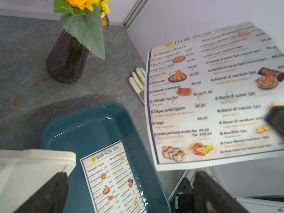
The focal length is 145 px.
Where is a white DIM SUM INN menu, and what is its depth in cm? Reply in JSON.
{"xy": [210, 96], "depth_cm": 14.3}
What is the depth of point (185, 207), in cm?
45.8
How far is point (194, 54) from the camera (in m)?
0.171
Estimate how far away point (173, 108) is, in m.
0.153
